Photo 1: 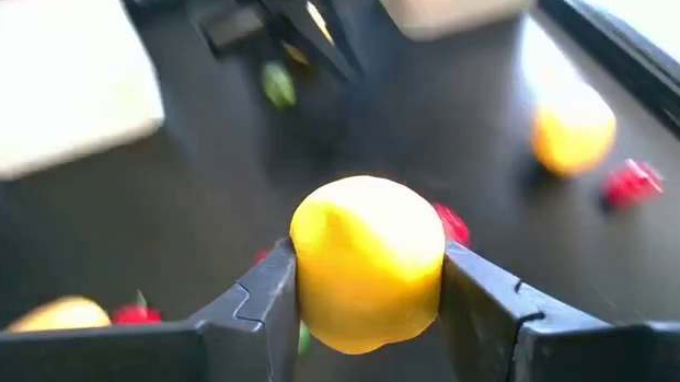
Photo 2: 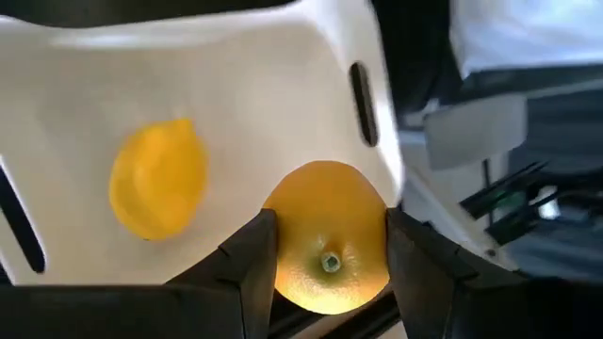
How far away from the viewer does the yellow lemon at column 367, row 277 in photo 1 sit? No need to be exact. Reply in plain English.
Measured from the camera, the yellow lemon at column 367, row 277 in photo 1 is 9 centimetres away.
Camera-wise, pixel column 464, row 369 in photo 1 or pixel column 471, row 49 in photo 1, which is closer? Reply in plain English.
In the comparison between pixel column 464, row 369 in photo 1 and pixel column 471, row 49 in photo 1, the closer to the camera is pixel column 464, row 369 in photo 1.
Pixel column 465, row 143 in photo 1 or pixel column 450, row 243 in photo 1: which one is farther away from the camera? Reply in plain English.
Between pixel column 465, row 143 in photo 1 and pixel column 450, row 243 in photo 1, the object deeper in the scene is pixel column 465, row 143 in photo 1.
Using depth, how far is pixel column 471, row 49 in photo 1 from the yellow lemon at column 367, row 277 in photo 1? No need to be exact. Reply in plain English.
The distance separating pixel column 471, row 49 in photo 1 and the yellow lemon at column 367, row 277 in photo 1 is roughly 40 centimetres.
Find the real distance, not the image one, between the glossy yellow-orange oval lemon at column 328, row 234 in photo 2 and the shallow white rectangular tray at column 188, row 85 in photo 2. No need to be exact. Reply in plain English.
The straight-line distance between the glossy yellow-orange oval lemon at column 328, row 234 in photo 2 and the shallow white rectangular tray at column 188, row 85 in photo 2 is 16 centimetres.
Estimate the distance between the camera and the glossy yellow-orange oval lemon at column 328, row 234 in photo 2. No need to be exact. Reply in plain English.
Along the camera's viewing axis, the glossy yellow-orange oval lemon at column 328, row 234 in photo 2 is 10 centimetres out.
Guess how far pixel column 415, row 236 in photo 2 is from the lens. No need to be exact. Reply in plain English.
The depth of pixel column 415, row 236 in photo 2 is 8 centimetres.
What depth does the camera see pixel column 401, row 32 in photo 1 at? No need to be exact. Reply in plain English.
Measured from the camera, pixel column 401, row 32 in photo 1 is 43 centimetres away.
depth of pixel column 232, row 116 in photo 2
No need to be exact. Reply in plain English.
The distance between the lens and pixel column 232, row 116 in photo 2 is 22 centimetres.
